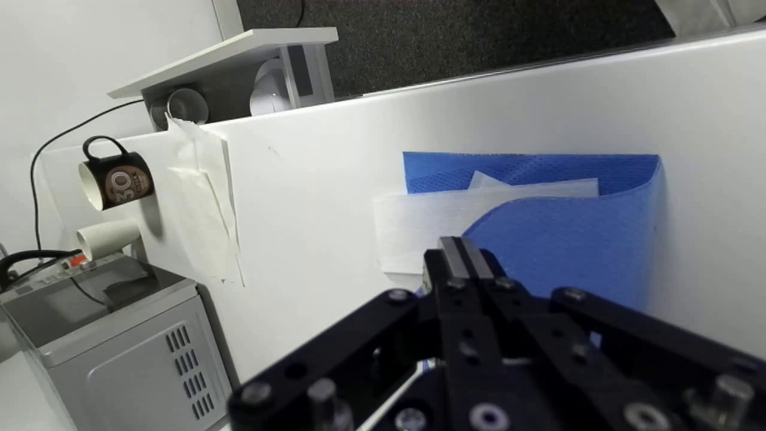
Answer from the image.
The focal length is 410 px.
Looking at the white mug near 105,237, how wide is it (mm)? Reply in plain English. About 66 millimeters.
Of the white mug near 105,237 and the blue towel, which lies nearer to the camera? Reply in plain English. It's the blue towel.
